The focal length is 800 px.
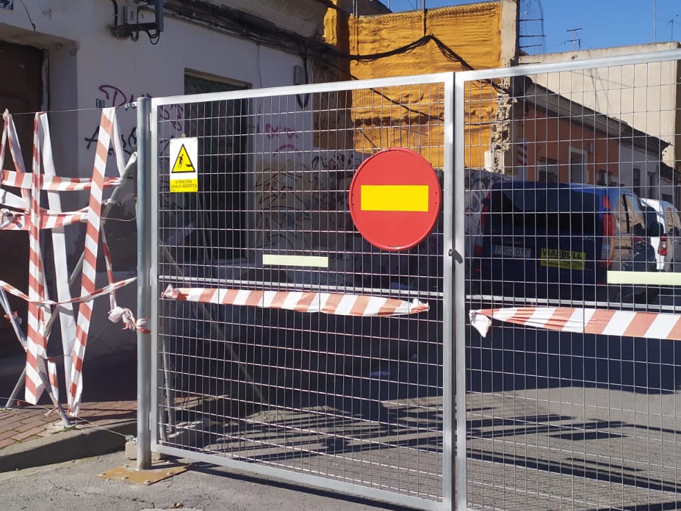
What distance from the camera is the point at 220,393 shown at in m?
7.18

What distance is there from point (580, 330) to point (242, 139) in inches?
143

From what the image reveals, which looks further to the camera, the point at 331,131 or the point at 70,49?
the point at 70,49

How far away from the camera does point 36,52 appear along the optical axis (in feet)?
27.3

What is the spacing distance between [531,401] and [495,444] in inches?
56.3

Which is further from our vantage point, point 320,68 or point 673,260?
point 320,68

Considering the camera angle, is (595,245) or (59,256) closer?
(595,245)

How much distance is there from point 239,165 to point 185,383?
173 cm

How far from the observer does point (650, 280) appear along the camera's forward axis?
11.9 feet

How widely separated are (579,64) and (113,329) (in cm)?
628

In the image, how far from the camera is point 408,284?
5.02 meters

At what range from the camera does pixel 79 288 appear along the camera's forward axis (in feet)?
24.4

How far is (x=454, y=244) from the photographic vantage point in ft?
13.8

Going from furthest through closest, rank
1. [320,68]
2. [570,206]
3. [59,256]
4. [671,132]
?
1. [320,68]
2. [59,256]
3. [570,206]
4. [671,132]

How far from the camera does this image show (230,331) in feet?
21.8

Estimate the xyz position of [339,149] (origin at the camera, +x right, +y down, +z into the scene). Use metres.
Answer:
(-0.01, -0.74, 5.59)

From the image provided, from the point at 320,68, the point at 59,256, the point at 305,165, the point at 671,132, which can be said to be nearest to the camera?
the point at 671,132

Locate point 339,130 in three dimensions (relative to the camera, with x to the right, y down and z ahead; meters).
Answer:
(0.00, -0.73, 4.63)

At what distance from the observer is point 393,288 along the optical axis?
16.1 ft

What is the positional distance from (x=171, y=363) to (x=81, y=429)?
2.88 feet

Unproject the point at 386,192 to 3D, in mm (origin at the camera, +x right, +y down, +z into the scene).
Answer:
(260, -357, 4459)

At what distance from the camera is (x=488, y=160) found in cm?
861

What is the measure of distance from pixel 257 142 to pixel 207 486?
3.30 m
